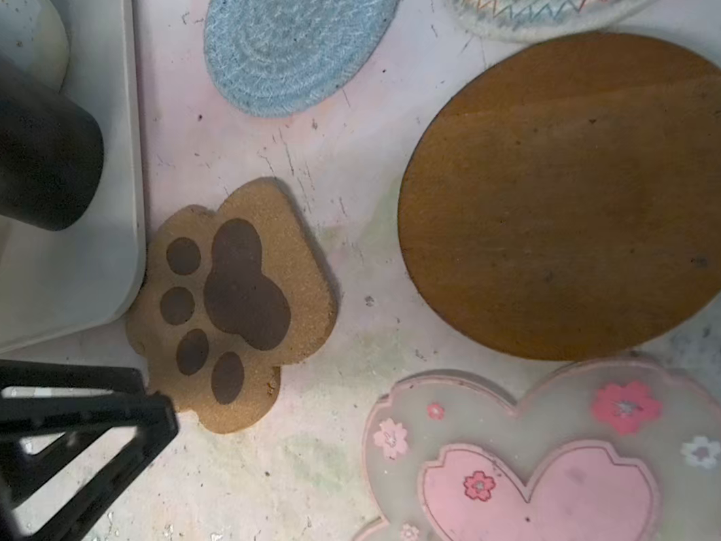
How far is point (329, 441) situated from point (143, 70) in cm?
24.2

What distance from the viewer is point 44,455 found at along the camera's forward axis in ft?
0.58

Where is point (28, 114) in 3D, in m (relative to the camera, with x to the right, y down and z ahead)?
(-0.180, -0.081, 0.231)

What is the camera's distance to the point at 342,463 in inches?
7.91

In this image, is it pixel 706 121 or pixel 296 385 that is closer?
pixel 706 121

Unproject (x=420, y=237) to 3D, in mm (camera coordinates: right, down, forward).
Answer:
(22, -11, 199)

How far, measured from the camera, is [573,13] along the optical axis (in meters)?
0.20

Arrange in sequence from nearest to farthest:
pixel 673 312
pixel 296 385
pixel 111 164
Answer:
1. pixel 673 312
2. pixel 296 385
3. pixel 111 164

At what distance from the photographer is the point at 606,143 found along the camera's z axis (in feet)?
0.61

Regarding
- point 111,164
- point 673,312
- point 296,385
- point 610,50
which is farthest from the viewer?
point 111,164

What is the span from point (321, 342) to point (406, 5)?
0.15 meters

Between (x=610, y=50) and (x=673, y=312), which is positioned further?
(x=610, y=50)

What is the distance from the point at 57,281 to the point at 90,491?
19.5 cm

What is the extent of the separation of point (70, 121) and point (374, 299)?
0.683 ft

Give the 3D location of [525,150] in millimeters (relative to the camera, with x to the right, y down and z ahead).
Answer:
(58, -40, 194)

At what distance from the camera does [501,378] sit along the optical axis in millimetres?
190

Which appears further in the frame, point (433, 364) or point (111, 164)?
point (111, 164)

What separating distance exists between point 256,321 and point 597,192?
14.3cm

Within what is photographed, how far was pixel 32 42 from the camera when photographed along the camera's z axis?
0.898 ft

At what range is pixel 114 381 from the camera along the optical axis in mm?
194

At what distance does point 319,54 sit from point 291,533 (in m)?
0.21

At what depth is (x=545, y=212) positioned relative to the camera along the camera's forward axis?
188 millimetres

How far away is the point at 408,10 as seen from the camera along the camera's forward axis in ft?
0.77
